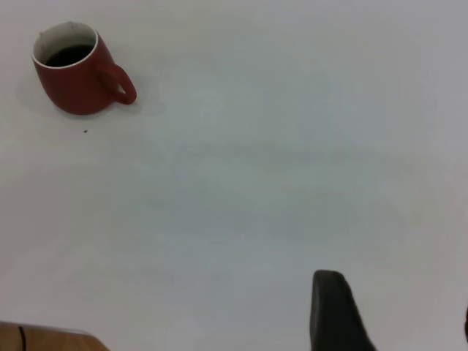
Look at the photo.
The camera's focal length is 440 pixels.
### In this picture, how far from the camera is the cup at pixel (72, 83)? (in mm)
472 millimeters.

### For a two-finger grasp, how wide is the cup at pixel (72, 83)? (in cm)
Close to 8.2 centimeters.

